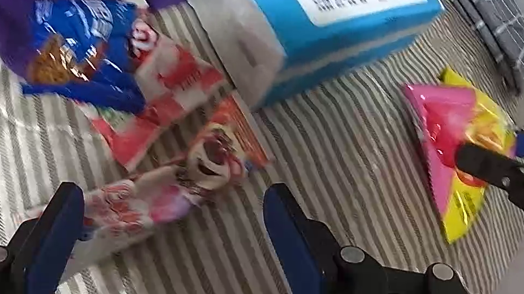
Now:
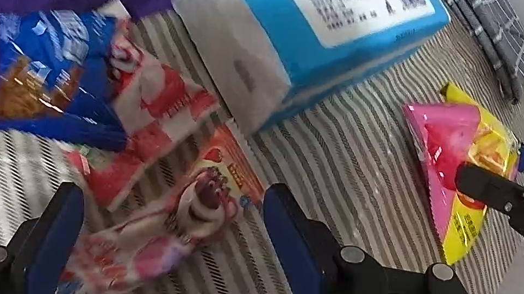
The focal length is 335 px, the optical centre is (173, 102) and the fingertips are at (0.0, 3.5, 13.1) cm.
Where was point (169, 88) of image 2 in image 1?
[182, 65]
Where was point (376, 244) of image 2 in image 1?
[376, 218]
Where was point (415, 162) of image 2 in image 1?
[414, 142]
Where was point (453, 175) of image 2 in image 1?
[452, 153]
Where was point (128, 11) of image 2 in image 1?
[146, 1]
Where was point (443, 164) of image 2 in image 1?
[441, 142]
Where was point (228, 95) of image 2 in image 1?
[234, 72]
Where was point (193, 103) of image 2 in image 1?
[203, 78]
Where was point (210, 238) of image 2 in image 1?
[217, 194]
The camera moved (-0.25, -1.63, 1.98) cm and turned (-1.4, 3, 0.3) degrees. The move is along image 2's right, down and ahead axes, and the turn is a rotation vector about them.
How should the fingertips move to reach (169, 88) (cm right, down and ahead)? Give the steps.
Same point in image 1: (182, 65)
Lens distortion: small
Without the rotation = (182, 65) rotated by (1.4, -3, -0.3) degrees = (164, 57)
Disparity in y = 57 − 88 = -31 px
Pixels from centre = 57 − 102 = -45 px
Depth = (focal length × move down − pixels from centre × move ahead) ÷ disparity = (335 × (-1.63) − (-45) × 1.98) ÷ (-31) = (-546.05 − (-89.1)) ÷ (-31) = -456.95 ÷ (-31) = 14.7 cm
Right of the camera = (x − centre x) × depth ÷ focal length = (169 − 173) × 14.7 ÷ 335 = -0.2 cm
Down from the camera = (y − centre y) × depth ÷ focal length = (88 − 102) × 14.7 ÷ 335 = -0.6 cm
Offset = (right, down, depth) − fingertips = (-0.2, -0.6, 14.7) − (0.0, 3.5, 13.1) = (-0.2, -4.1, 1.6) cm
Between the fingers? no
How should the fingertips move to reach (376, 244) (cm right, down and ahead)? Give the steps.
Same point in image 1: (376, 218)
Lens distortion: too large to triangulate
Depth by eye ≈ 14.2 cm
Right of the camera ≈ 10.8 cm
Down from the camera ≈ 7.6 cm
Offset = (right, down, depth) − fingertips = (10.8, 7.6, 14.2) − (0.0, 3.5, 13.1) = (10.8, 4.1, 1.1) cm
Between the fingers? no
